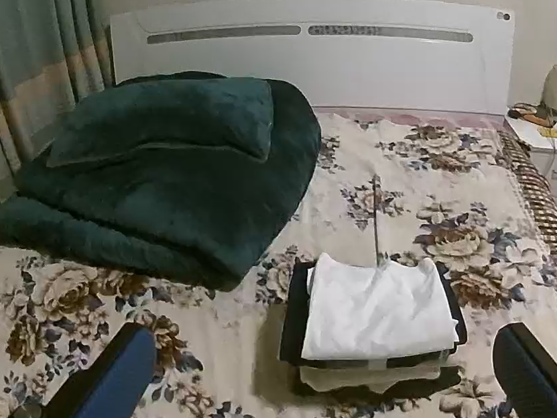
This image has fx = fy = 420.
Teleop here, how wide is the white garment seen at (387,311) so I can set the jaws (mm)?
about 225 millimetres
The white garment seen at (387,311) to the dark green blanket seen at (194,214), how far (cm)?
about 49.7 centimetres
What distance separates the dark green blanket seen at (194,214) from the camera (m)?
about 0.908 metres
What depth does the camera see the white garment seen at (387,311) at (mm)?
about 639 millimetres
